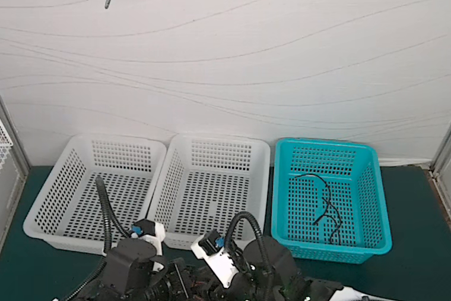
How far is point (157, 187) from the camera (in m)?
1.062
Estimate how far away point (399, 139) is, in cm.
119.9
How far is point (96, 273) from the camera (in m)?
0.612
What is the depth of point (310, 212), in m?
1.144
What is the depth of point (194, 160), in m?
1.224
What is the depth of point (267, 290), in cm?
64.0
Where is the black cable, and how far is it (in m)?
(330, 204), 1.159 m
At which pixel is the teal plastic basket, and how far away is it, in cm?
(330, 198), 116.6 cm
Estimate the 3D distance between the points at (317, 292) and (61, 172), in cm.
74.7
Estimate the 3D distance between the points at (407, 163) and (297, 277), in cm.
78.0
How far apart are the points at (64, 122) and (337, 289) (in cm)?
85.6
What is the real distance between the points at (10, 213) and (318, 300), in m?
0.916
